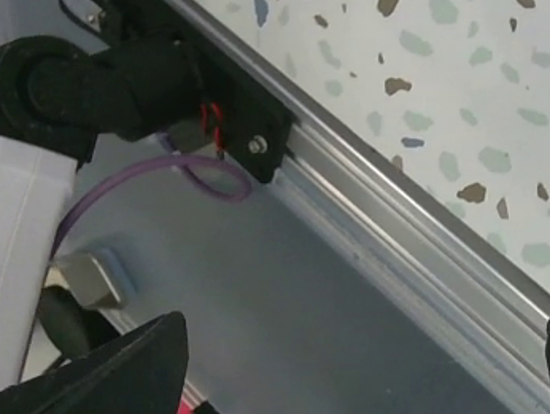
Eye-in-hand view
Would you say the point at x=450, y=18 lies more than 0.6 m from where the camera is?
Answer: No.
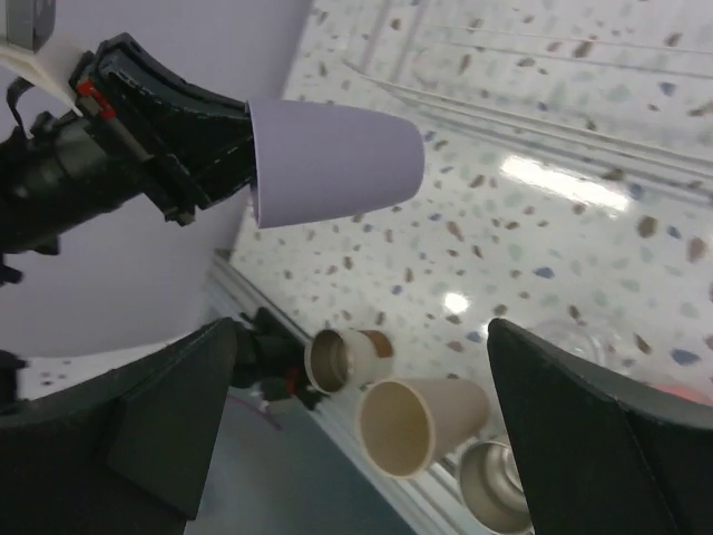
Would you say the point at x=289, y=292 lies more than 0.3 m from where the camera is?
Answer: Yes.
